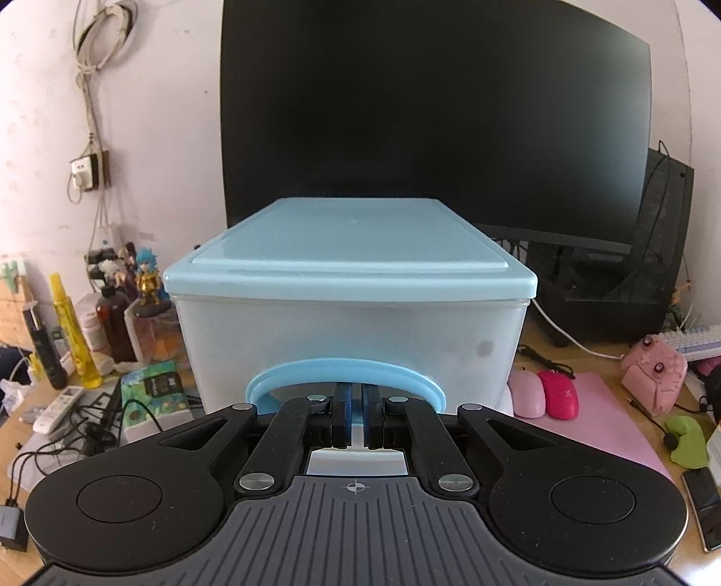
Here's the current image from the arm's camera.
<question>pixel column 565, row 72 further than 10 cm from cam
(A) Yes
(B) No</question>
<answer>(A)</answer>
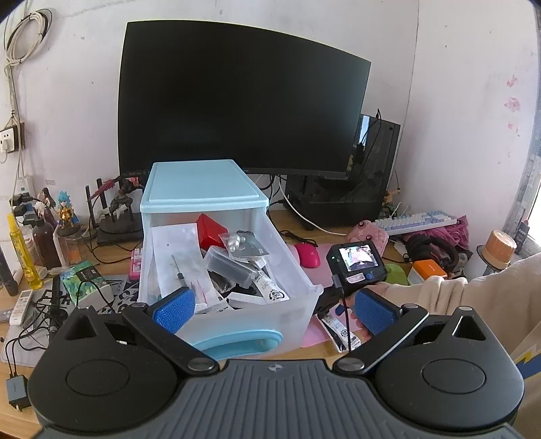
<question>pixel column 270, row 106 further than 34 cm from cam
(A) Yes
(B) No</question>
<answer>(A)</answer>
